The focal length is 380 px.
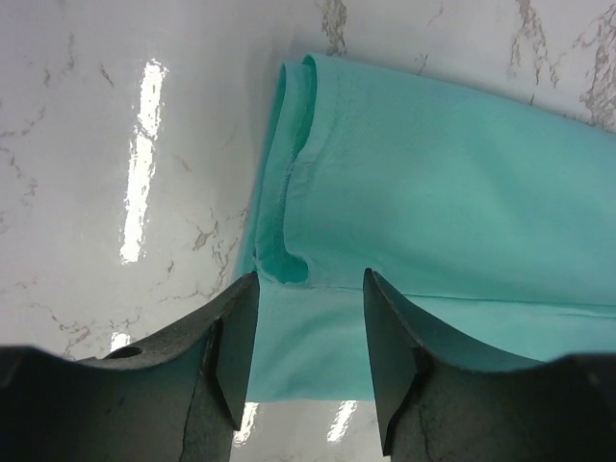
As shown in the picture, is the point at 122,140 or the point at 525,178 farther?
the point at 525,178

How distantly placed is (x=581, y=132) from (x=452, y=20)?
106 mm

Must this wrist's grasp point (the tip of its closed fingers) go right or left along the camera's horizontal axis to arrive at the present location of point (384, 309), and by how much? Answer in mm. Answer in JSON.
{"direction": "right", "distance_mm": 22}

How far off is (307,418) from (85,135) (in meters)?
0.228

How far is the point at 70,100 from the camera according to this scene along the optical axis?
0.497 ft

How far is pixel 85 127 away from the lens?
157 millimetres

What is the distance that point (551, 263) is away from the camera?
0.838 feet

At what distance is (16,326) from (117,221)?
0.257 feet

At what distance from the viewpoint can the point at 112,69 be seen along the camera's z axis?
5.92 inches

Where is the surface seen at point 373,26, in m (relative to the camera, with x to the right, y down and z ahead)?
(0.027, -0.092, 0.167)

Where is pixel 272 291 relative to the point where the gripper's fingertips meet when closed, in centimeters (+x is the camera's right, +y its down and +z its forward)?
(-2.1, 1.4, 6.4)

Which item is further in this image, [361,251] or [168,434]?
[361,251]

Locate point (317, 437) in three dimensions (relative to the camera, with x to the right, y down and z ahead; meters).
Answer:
(0.003, 0.155, 0.284)

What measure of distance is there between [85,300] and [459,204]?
0.684ft

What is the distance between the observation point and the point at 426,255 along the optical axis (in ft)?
0.736

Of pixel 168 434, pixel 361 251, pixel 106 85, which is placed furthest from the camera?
pixel 361 251

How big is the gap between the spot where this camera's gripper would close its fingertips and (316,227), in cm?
5.5

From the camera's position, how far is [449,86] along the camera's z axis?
18.2cm

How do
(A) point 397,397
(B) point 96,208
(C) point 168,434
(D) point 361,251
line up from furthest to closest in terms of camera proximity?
(D) point 361,251 > (B) point 96,208 > (A) point 397,397 > (C) point 168,434

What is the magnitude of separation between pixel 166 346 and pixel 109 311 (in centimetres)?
14.3

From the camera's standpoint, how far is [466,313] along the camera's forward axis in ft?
0.845

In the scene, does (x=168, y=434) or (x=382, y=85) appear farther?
(x=382, y=85)

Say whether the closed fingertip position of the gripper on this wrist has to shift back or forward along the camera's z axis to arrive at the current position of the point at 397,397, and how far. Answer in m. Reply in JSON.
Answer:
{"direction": "back", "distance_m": 0.060}

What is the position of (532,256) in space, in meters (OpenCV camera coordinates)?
(0.145, 0.016, 0.248)

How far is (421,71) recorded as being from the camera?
18.1cm

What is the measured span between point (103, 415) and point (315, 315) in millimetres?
188

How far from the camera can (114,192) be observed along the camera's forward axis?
0.171m
